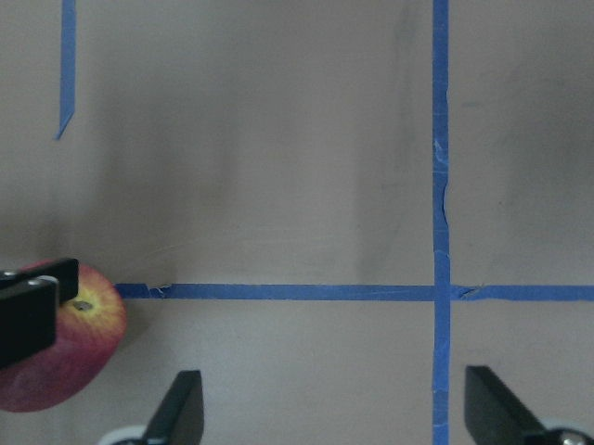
find the forward offset of the apple at <35, 384> from the fingertips along the tool axis
A) 1.6 cm
B) 7.3 cm
C) 3.5 cm

C

Horizontal alignment with the apple at <35, 384> requires moving which way, left or right?
A) right
B) left

B

As the gripper's camera sees it, which way, up or down, to aim at the apple at <35, 384>?
A) up
B) down

B

